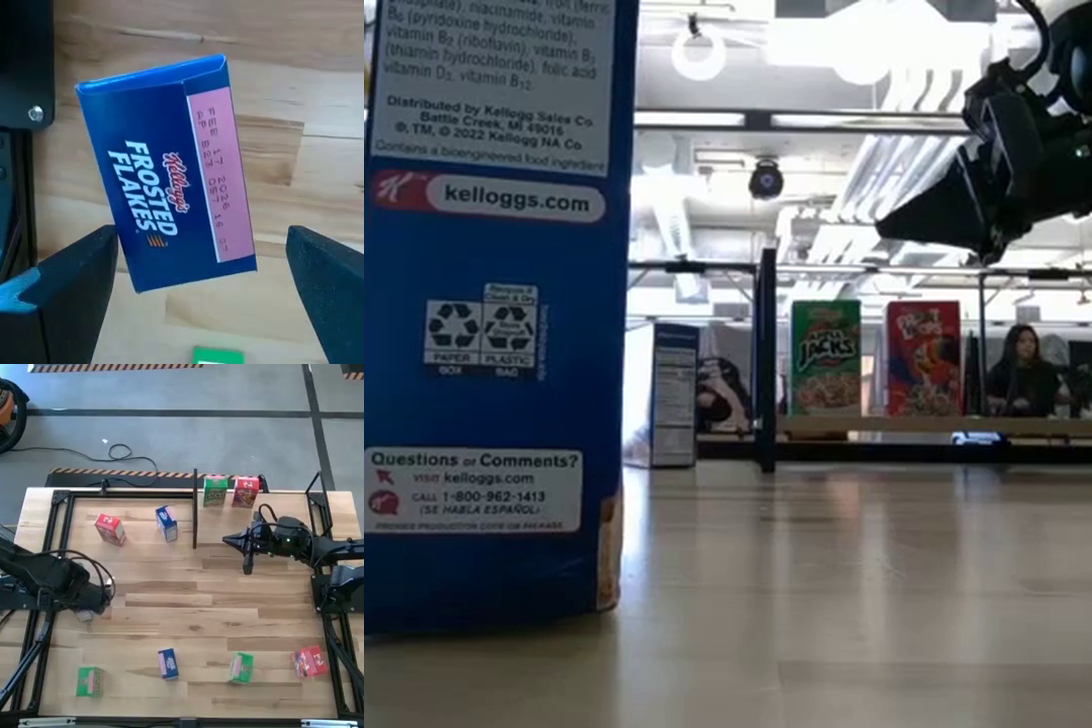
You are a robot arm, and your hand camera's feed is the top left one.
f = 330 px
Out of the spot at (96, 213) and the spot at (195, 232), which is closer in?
The spot at (195, 232).
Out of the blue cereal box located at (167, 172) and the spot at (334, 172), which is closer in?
The blue cereal box located at (167, 172).
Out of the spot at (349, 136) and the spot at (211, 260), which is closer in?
The spot at (211, 260).
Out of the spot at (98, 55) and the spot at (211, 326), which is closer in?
The spot at (98, 55).
